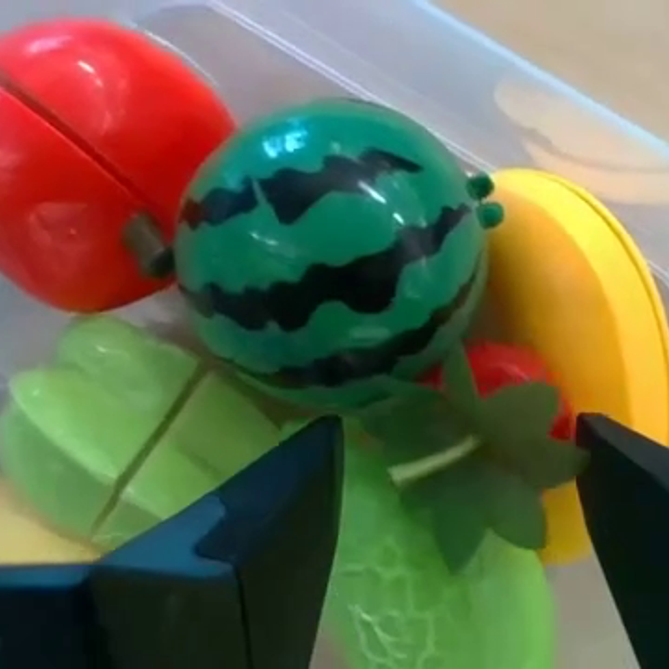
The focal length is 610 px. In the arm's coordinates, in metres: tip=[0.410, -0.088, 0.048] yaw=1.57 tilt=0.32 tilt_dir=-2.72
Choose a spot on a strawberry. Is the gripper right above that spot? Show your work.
Strawberry: at (508, 380)
Spot straight below the gripper: (462, 434)
Error right in the picture: about 0.009 m
Error up in the picture: about 0.010 m
Picture right, in the arm's axes = (cos(yaw), sin(yaw)) = (cos(1.57), sin(1.57)) = (0.001, 1.000)
Picture up, in the arm's axes = (-sin(yaw), cos(yaw)) = (-1.000, 0.001)
Move = error right * picture right + error up * picture up = 0.009 * (0.001, 1.000) + 0.010 * (-1.000, 0.001) = (-0.010, 0.009) m
New position = tip + move = (0.410, -0.088) + (-0.010, 0.009) = (0.400, -0.079) m
Distance to move = sqrt((-0.010)^2 + 0.009^2) = 0.013 m
Lined up (within 0.02 m)? 0.013 < 0.02, so yes
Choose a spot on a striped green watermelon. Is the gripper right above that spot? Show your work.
Striped green watermelon: at (327, 251)
Spot straight below the gripper: (462, 434)
Error right in the picture: about -0.021 m
Error up in the picture: about 0.033 m
Picture right, in the arm's axes = (cos(yaw), sin(yaw)) = (cos(1.57), sin(1.57)) = (0.001, 1.000)
Picture up, in the arm's axes = (-sin(yaw), cos(yaw)) = (-1.000, 0.001)
Move = error right * picture right + error up * picture up = -0.021 * (0.001, 1.000) + 0.033 * (-1.000, 0.001) = (-0.033, -0.021) m
New position = tip + move = (0.410, -0.088) + (-0.033, -0.021) = (0.377, -0.109) m
Distance to move = sqrt((-0.033)^2 + (-0.021)^2) = 0.039 m
Lined up (within 0.02 m)? 0.039 >= 0.02, so no
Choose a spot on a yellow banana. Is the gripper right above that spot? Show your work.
Yellow banana: at (621, 335)
Spot straight below the gripper: (462, 434)
Error right in the picture: about 0.032 m
Error up in the picture: about 0.018 m
Picture right, in the arm's axes = (cos(yaw), sin(yaw)) = (cos(1.57), sin(1.57)) = (0.001, 1.000)
Picture up, in the arm's axes = (-sin(yaw), cos(yaw)) = (-1.000, 0.001)
Move = error right * picture right + error up * picture up = 0.032 * (0.001, 1.000) + 0.018 * (-1.000, 0.001) = (-0.018, 0.032) m
New position = tip + move = (0.410, -0.088) + (-0.018, 0.032) = (0.392, -0.056) m
Distance to move = sqrt((-0.018)^2 + 0.032^2) = 0.037 m
Lined up (within 0.02 m)? 0.037 >= 0.02, so no
